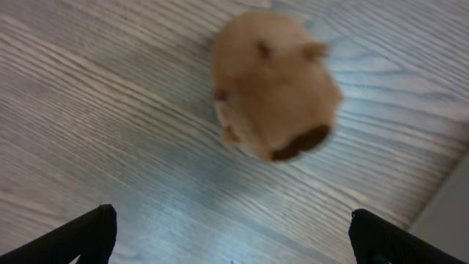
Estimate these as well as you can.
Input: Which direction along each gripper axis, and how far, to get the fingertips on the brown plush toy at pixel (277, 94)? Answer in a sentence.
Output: Shift 22 millimetres right, 37 millimetres up and 43 millimetres forward.
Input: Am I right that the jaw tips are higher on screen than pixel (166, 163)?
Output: No.
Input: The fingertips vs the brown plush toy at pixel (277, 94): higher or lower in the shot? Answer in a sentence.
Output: The fingertips are lower in the shot.
